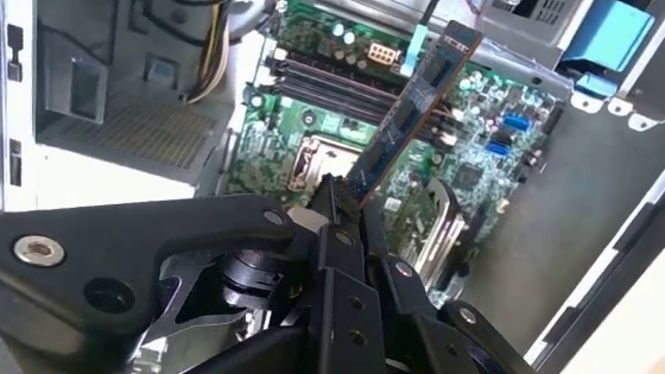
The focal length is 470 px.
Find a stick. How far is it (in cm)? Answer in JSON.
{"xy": [409, 112], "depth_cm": 14.7}
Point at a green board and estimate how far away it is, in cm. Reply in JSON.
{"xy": [265, 146], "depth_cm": 39.2}
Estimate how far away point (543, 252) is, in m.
0.362
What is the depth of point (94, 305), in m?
0.067
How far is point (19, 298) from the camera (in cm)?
6.2
